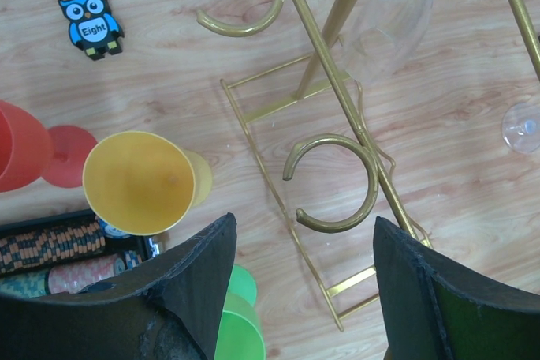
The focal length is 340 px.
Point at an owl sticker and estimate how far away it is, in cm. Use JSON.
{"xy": [94, 30], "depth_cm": 39.0}
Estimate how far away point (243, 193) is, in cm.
44.2
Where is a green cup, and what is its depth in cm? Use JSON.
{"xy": [240, 346], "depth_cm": 31.8}
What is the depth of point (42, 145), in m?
0.295
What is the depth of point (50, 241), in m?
0.371
